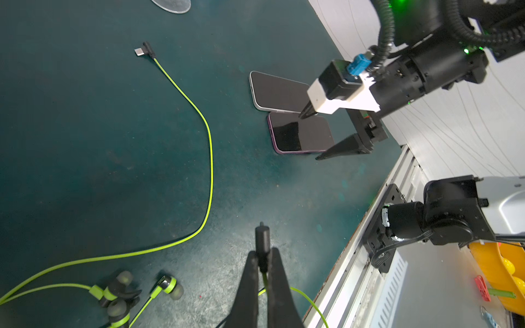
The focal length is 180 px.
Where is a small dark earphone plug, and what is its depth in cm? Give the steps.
Pixel: (168, 286)
Edge pixels: (155, 286), (183, 289)
Span in pixels = √((183 − 155)² + (289 − 286)²) = 28 px
True span ≈ 2.5 cm
Depth = focal length × true span / span in pixels = 180 × 2.5 / 28 = 16.1 cm
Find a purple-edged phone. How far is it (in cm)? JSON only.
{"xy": [299, 135], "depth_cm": 33.6}
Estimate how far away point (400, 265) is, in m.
0.363
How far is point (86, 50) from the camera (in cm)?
20.7
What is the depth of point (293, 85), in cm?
37.6
